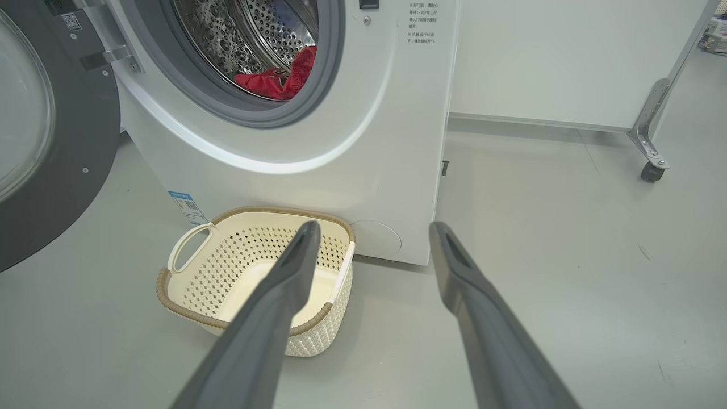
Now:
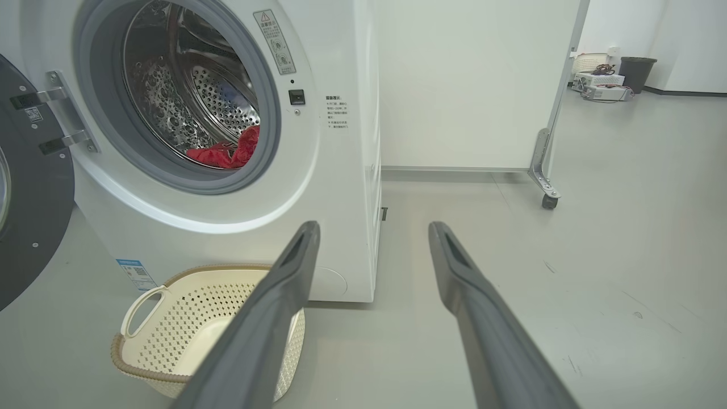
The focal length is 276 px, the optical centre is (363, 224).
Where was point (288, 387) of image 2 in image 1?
[331, 341]
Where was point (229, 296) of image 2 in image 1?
[276, 240]
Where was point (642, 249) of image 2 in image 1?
out of view
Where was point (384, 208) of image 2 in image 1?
[445, 161]
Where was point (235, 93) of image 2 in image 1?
[291, 15]
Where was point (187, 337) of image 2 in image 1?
[234, 276]
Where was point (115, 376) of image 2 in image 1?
[165, 305]
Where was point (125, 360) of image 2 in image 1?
[170, 295]
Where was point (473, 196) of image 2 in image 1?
[554, 157]
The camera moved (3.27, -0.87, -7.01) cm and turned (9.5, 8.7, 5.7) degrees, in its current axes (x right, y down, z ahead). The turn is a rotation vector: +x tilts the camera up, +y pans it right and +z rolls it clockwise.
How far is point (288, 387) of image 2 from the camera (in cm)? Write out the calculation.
Same point in image 1: (331, 341)
Lens distortion: small
Without the rotation = (331, 341) rotated by (-9.5, -8.7, -5.7) degrees = (298, 409)
Parallax in y = 409 - 387 = 22 px
Pixels from centre = 409 - 224 = 185 px
Depth = (focal length * move down - pixels from centre * move ahead) / parallax = (276 * (-0.87) - 185 * (-7.01)) / 22 = (-240.12 - (-1296.85)) / 22 = 1056.73 / 22 = 48.0 cm
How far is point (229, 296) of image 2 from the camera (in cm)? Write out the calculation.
Same point in image 1: (276, 240)
Lens distortion: small
Without the rotation = (276, 240) rotated by (-9.5, -8.7, -5.7) degrees = (229, 301)
Parallax in y = 301 - 296 = 5 px, too small to triangulate
Depth ~ 59.1 cm
